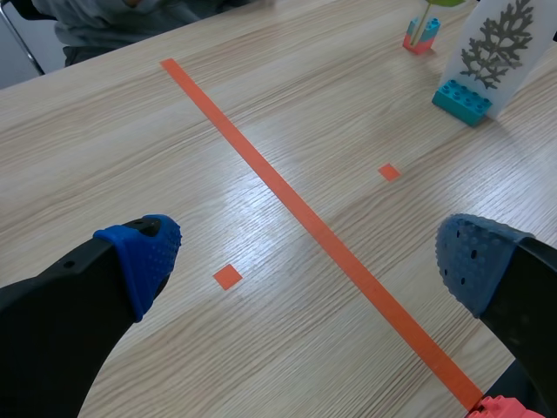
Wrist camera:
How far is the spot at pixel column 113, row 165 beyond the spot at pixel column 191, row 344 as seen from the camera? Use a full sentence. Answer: Behind the spot at pixel column 191, row 344, at a greater camera distance, sits the spot at pixel column 113, row 165, by 0.10 metres.
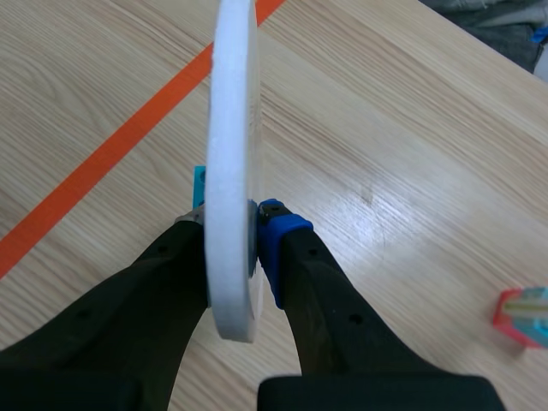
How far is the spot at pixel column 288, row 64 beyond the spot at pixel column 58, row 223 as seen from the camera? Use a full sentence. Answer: Behind the spot at pixel column 58, row 223, at a greater camera distance, sits the spot at pixel column 288, row 64, by 0.07 metres.
